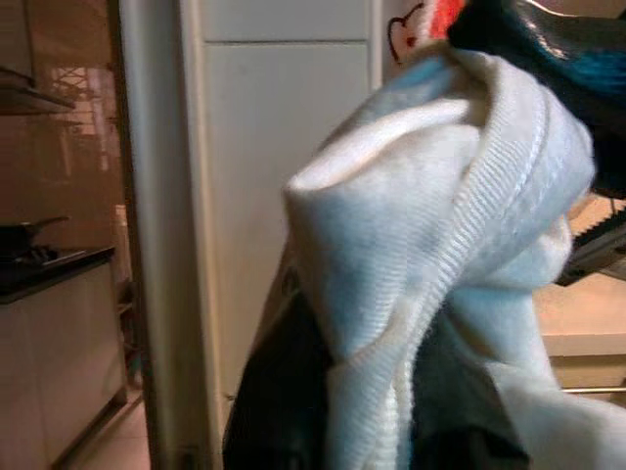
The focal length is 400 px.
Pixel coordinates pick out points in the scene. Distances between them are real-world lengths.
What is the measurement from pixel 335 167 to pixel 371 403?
0.035 meters

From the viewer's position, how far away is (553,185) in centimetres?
6.8

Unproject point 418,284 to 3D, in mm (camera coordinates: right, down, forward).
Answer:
(14, 7, 57)

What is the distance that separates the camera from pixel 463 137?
62mm

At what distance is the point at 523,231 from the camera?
0.069 m

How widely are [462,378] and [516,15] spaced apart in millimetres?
72

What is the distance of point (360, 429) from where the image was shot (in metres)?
0.056

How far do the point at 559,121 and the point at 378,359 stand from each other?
0.053 metres

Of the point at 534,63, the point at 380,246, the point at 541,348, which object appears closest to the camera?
the point at 380,246

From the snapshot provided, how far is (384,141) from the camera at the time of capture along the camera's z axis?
6.7cm

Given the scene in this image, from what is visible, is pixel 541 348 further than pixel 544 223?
Yes

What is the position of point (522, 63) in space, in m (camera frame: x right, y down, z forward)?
(0.041, -0.034, 0.079)

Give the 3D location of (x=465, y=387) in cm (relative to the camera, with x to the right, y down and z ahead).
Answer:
(2.2, 2.2, 5.8)

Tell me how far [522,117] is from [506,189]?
0.013 m

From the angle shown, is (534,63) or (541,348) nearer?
(534,63)

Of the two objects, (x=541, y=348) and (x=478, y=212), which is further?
(x=541, y=348)

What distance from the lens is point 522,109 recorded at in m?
0.066

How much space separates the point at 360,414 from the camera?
5.6 centimetres

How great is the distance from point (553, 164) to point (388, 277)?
3.8cm

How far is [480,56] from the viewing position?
7.7 centimetres

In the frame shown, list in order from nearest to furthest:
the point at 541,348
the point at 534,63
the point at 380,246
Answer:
the point at 380,246
the point at 534,63
the point at 541,348

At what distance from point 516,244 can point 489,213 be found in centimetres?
1.3

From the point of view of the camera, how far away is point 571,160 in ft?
0.232
